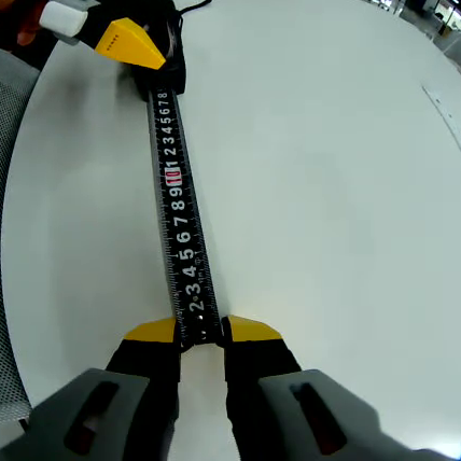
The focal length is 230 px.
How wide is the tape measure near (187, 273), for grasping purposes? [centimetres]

The real width of the tape measure near (187, 273) is roughly 2.3 centimetres.

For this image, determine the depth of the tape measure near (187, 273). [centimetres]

In camera coordinates, the tape measure near (187, 273) has a depth of 12.1 centimetres.

